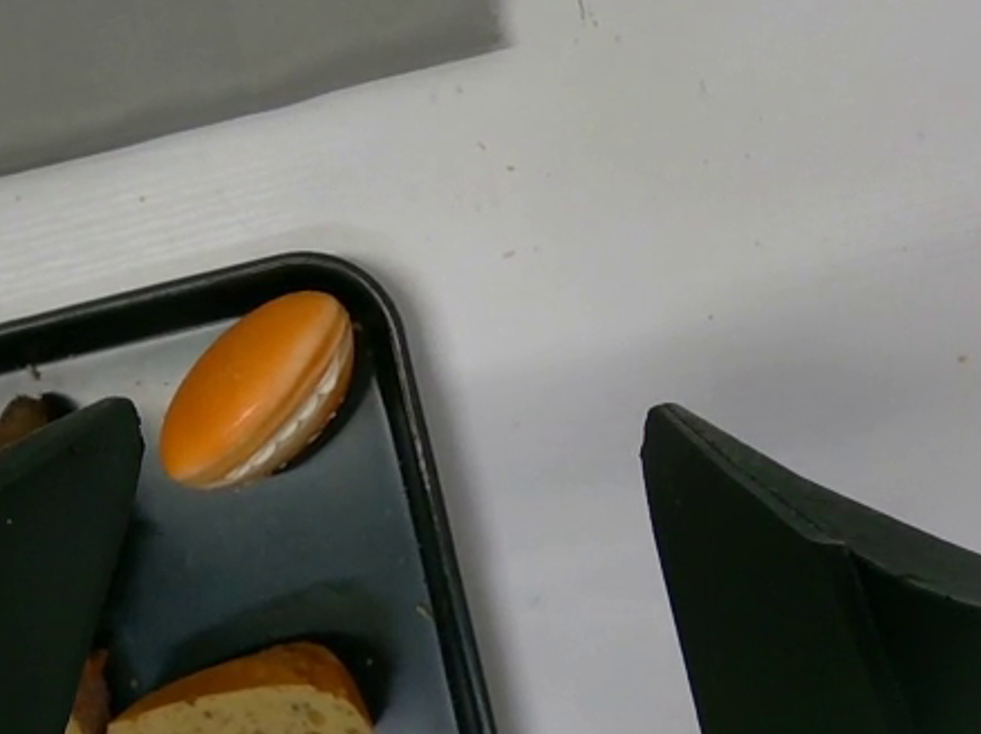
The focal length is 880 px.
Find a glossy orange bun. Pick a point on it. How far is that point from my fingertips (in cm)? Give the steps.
Where the fingertips would meet: at (386, 424), depth ≈ 14.9 cm
Glossy orange bun: at (263, 390), depth ≈ 29.3 cm
Ahead = object depth - fingertip depth = 29.3 - 14.9 = 14.4 cm
Right of the fingertips ≈ -4.7 cm
Down from the fingertips ≈ 0.7 cm
Distance = √(ahead² + right² + down²) = √(14.4² + (-4.7)² + 0.7²) = 15.2 cm
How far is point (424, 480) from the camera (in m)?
0.31
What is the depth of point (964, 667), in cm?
6.2
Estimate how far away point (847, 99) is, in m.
0.33
